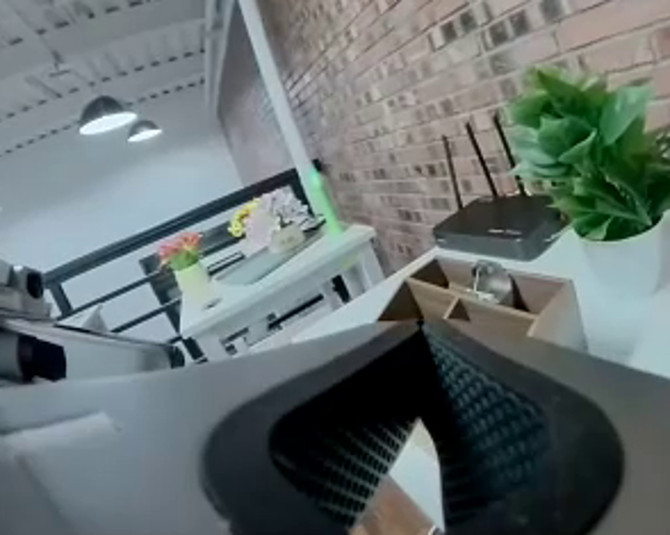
Of the two, the spot at pixel <529, 281> and the spot at pixel <292, 92>, which is closest to the camera? spot at pixel <529, 281>
Guess how far the spot at pixel <292, 153> is from the lens. Measure in cm. Number only. 168.0
Compute the depth of the spot at pixel <288, 217> in camera coordinates. Measure in cm. Number only. 113.1
Camera-to-spot at pixel <431, 190> range (cm)? Number only. 106.8
The spot at pixel <149, 114> is less than 200 cm from camera, true? No
I need the actual distance from the spot at pixel <149, 114> to the spot at pixel <618, 265>, not the on-screen one. Measure in cm. Number only. 550.3
The spot at pixel <618, 265> is how far from the camera (cm)? Number only. 29.8
